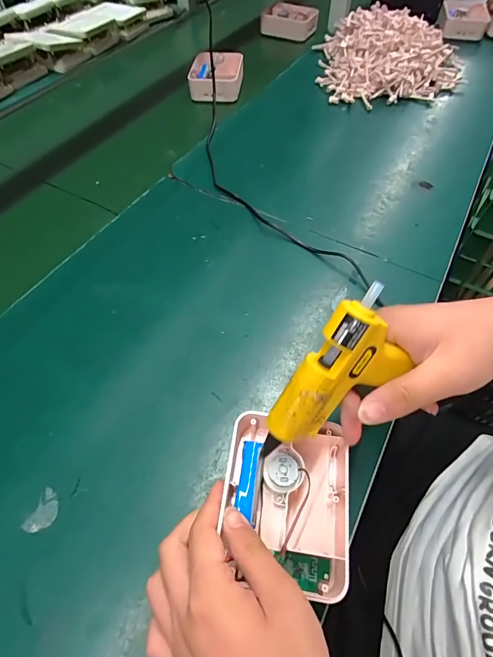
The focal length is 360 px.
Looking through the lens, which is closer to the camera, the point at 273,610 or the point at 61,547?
the point at 273,610

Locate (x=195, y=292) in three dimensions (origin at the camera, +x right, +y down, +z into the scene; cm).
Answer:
(-6.3, -4.6, 44.7)

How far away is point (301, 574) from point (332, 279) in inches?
12.62

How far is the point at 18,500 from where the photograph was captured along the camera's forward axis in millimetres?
316

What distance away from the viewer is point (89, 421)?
357 millimetres

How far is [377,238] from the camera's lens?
1.622 feet

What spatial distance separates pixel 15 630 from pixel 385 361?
13.46 inches

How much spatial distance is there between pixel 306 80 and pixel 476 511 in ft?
2.698

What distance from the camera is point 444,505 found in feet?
1.324

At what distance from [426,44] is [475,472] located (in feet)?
2.648

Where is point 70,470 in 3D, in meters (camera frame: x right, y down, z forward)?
(-0.162, 0.130, 0.333)

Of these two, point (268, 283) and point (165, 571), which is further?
point (268, 283)

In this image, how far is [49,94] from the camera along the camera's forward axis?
0.743 metres

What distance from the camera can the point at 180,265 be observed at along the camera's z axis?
473 mm

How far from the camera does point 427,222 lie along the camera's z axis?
1.714 feet

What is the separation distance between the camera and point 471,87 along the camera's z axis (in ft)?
2.475

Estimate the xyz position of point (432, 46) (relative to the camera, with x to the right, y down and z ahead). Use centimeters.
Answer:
(37.9, -57.6, 72.4)

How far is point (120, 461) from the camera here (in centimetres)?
34.0

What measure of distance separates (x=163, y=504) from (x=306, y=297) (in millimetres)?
273

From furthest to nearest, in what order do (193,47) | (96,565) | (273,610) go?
(193,47)
(96,565)
(273,610)

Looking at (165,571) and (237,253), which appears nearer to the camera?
(165,571)

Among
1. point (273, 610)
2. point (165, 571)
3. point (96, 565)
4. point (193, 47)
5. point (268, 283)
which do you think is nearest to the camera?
point (273, 610)

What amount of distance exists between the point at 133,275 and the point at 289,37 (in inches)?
33.11
